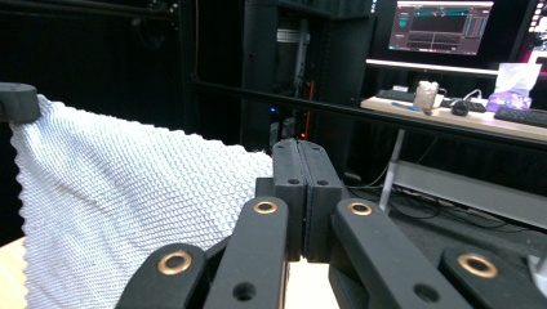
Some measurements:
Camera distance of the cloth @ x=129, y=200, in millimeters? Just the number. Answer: 170
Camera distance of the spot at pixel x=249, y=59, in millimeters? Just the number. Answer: 1418
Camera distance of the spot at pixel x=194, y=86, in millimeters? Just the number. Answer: 1353
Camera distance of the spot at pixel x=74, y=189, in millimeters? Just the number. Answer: 188
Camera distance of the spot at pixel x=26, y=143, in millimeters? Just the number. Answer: 200
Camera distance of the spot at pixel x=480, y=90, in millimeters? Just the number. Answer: 1273
